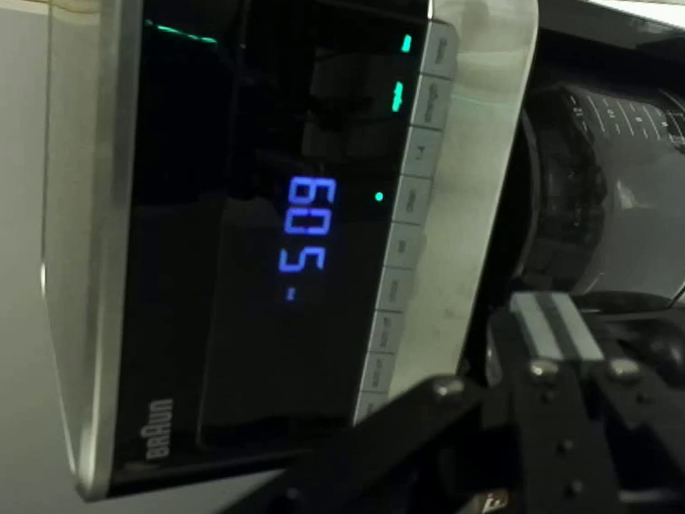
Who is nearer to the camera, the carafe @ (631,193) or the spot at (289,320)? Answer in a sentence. When the carafe @ (631,193) and the spot at (289,320) are compared by distance to the camera, the closer is the spot at (289,320).
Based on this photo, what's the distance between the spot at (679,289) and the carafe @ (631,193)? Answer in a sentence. The Euclidean distance from the spot at (679,289) to the carafe @ (631,193) measures 6.2 cm.
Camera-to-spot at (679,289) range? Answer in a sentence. The depth of the spot at (679,289) is 31.5 cm.
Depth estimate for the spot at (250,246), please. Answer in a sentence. The depth of the spot at (250,246) is 20.6 cm.
